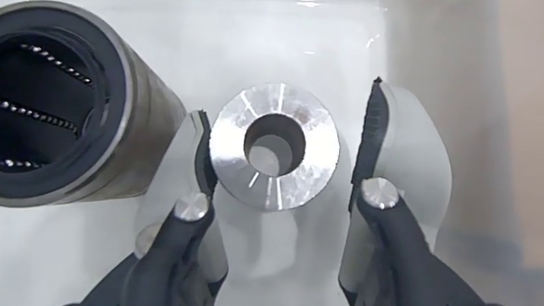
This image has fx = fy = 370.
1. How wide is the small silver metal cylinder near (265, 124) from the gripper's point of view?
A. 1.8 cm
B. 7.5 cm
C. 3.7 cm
C
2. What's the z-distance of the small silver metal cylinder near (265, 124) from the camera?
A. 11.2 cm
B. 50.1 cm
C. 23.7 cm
A
